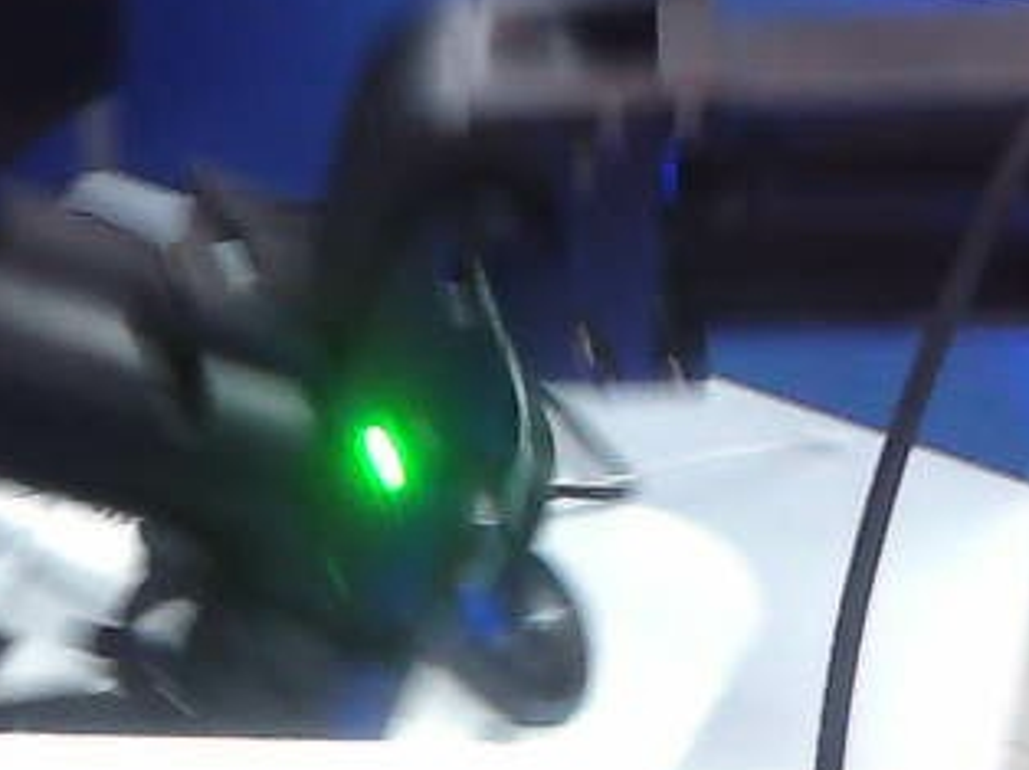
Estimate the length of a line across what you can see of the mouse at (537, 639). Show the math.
True span ~ 5.2 cm
Opposite edges: (472, 686), (579, 610)
Span in the image = sqrt((579 - 472)**2 + (686 - 610)**2) = 131 px
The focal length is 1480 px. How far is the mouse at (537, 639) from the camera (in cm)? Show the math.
Distance from the camera = focal length * true span / span in the image = 1480 * 5.2 / 131 = 58.7 cm
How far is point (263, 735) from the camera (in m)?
0.315
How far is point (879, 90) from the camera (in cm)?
24.2
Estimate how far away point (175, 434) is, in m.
0.283
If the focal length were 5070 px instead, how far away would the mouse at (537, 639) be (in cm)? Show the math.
Distance from the camera = focal length * true span / span in the image = 5070 * 5.2 / 131 = 201.3 cm
